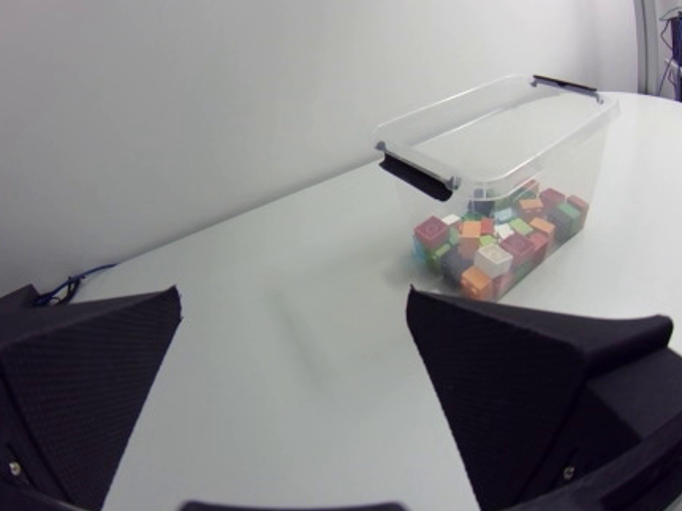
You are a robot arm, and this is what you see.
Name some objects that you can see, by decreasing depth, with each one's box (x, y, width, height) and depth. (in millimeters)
colorful toy block: [415, 217, 33, 33], 380 mm
colorful toy block: [440, 247, 32, 39], 365 mm
colorful toy block: [460, 266, 34, 35], 337 mm
colorful toy block: [529, 231, 20, 35], 331 mm
colorful toy block: [500, 234, 35, 35], 321 mm
colorful toy block: [473, 244, 40, 34], 313 mm
colorful toy block: [459, 221, 22, 38], 309 mm
colorful toy block: [517, 198, 27, 22], 289 mm
clear plastic storage box: [375, 76, 244, 225], 239 mm

